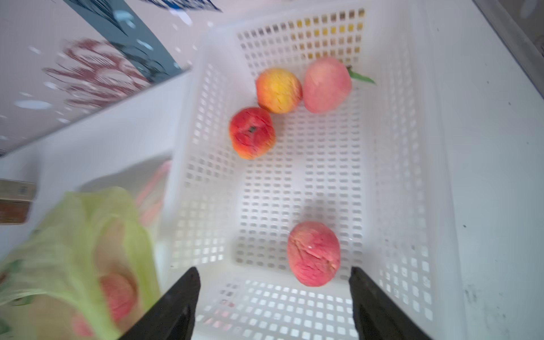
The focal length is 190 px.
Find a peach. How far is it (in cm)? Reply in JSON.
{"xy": [278, 84], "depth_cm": 25.7}
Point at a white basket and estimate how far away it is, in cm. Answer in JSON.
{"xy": [352, 170], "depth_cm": 26.4}
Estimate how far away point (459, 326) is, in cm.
12.8
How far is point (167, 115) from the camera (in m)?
0.393
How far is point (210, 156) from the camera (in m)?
0.261
